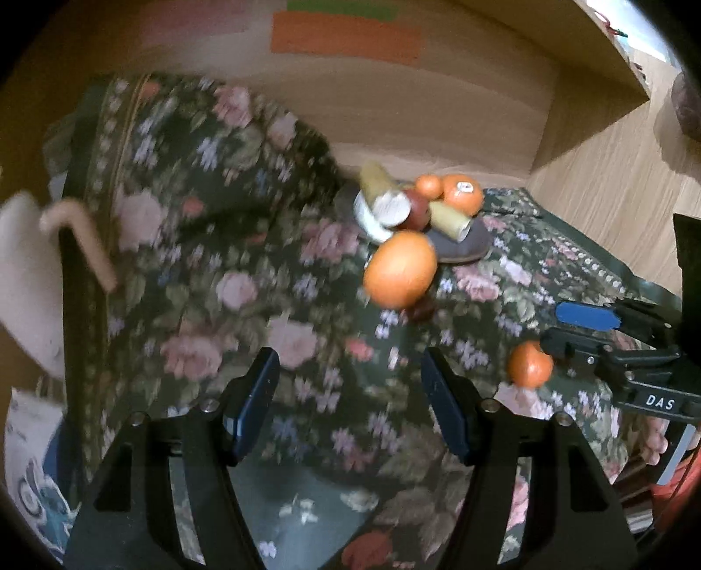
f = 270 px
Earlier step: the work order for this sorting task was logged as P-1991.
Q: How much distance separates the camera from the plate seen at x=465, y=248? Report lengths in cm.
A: ~28.5 cm
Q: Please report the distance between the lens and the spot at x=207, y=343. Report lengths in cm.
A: ~16.3 cm
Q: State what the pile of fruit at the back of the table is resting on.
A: The pile of fruit is resting on a dark plate.
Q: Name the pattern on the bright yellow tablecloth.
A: Floral, but the cloth is dark green, not yellow.
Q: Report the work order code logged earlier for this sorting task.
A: The work order was logged as P-1991.
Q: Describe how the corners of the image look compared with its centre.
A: The corners are darkened to black, while the centre is brighter.
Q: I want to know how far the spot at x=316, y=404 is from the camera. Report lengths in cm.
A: ~14.3 cm
